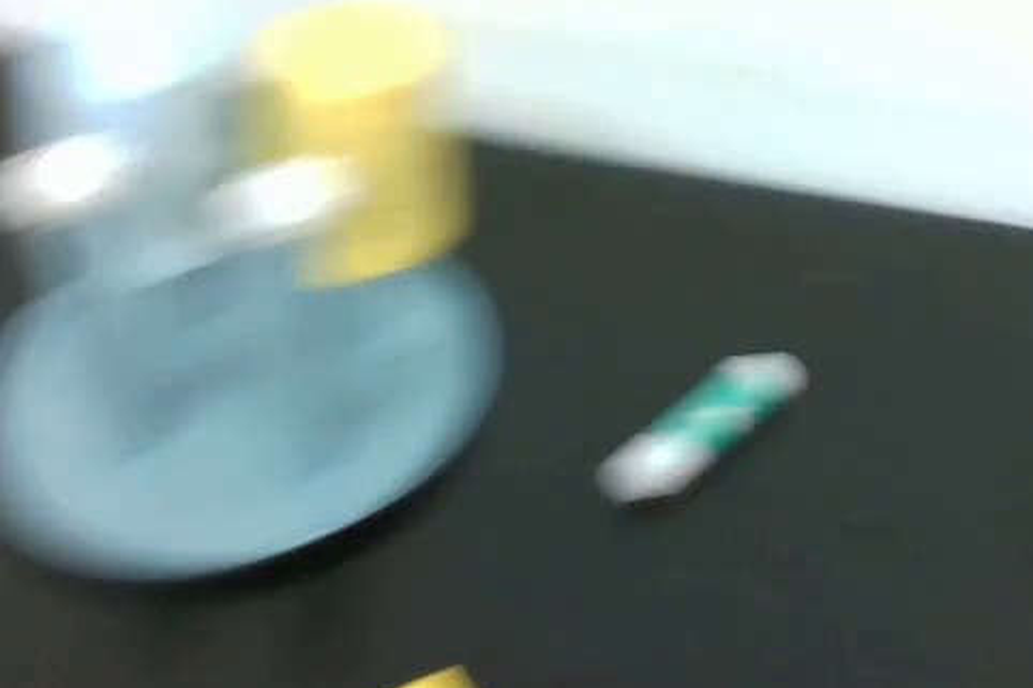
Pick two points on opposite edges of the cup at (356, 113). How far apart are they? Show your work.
True span ≈ 10.3 cm
Edges: (341, 2), (380, 278)
Span in the image = √((380 - 341)² + (278 - 2)²) = 279 px
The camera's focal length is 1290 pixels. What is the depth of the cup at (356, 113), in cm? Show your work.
Distance from the camera = focal length × true span / span in the image = 1290 × 10.3 / 279 = 47.6 cm
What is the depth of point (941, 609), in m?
0.500
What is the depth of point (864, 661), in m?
0.480
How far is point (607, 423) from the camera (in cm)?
54.1
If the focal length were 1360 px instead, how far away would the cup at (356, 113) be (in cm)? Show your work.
Distance from the camera = focal length × true span / span in the image = 1360 × 10.3 / 279 = 50.2 cm
